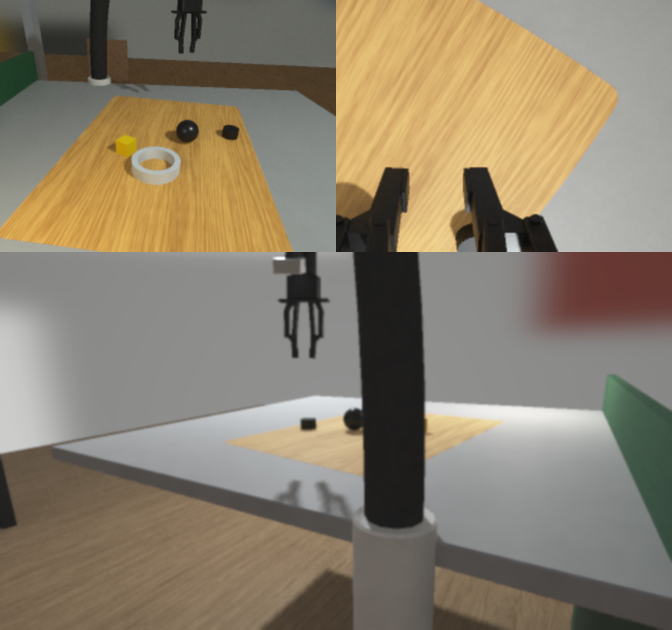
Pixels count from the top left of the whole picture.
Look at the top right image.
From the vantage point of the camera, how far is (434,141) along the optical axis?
13.58 inches

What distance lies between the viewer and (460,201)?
0.379 m

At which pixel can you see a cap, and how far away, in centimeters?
(467, 245), 37.4 centimeters

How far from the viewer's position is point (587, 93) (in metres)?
0.362

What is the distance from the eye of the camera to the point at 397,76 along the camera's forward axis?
12.29 inches

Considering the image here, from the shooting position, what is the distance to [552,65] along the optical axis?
0.341 metres
